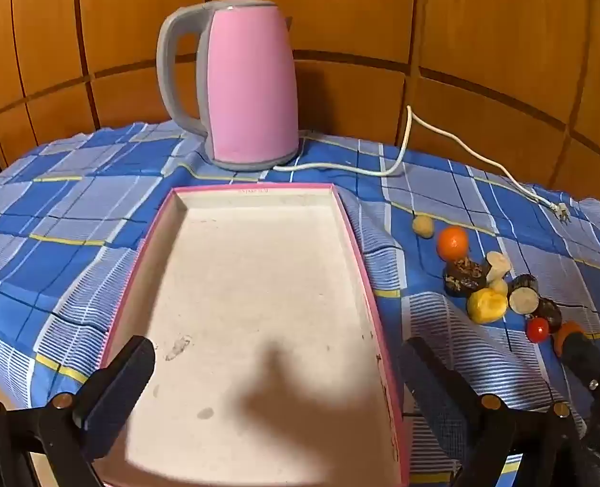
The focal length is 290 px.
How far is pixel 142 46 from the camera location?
472 millimetres

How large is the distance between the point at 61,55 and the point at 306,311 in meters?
0.891

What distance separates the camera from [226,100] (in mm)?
336

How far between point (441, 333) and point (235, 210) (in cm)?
24.7

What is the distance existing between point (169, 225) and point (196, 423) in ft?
0.673

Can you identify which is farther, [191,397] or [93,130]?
[93,130]

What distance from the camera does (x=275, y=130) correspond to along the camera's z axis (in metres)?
0.379

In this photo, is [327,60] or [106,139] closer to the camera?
[327,60]

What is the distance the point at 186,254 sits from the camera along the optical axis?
0.271 m

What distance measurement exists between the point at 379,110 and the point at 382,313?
410 mm

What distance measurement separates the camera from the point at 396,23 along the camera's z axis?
1.250 ft

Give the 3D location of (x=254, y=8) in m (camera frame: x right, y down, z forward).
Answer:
(-0.048, -0.286, 0.268)

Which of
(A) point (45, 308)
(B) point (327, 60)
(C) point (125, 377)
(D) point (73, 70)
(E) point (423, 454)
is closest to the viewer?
(C) point (125, 377)

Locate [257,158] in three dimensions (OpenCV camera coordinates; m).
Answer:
(-0.057, -0.118, 0.391)

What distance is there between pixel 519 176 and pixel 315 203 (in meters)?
0.499

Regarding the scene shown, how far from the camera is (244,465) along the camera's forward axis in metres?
0.137

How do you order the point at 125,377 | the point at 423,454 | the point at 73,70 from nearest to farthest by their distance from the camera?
the point at 125,377 → the point at 423,454 → the point at 73,70

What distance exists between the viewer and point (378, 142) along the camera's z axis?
1.732ft

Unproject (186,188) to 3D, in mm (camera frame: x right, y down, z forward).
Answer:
(-130, -64, 316)

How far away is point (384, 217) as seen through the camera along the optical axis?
33.6 cm

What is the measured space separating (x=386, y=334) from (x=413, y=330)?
0.025 meters

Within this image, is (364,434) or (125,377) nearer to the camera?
(125,377)

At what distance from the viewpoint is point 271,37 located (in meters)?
0.301
